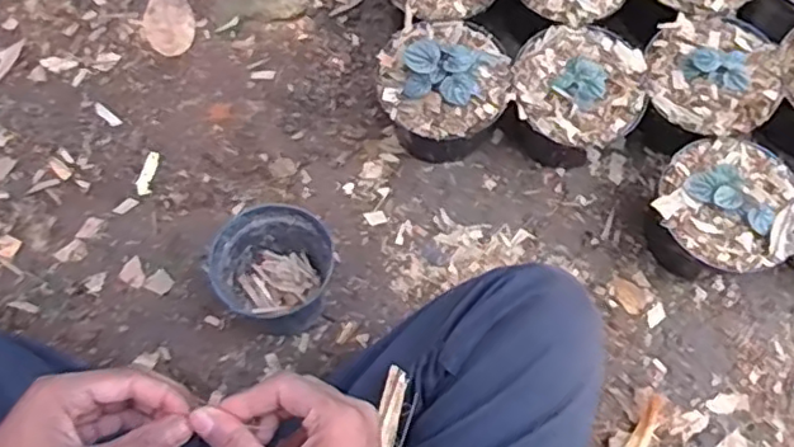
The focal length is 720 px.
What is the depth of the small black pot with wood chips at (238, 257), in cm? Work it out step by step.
Opposite edges: (273, 203), (274, 334)
Physical size ≈ 13.9 cm
Size in pixels = √((274 - 273)² + (334 - 203)²) = 131 px
Distance = focal length × physical size / size in pixels = 720 × 13.9 / 131 = 76.4 cm
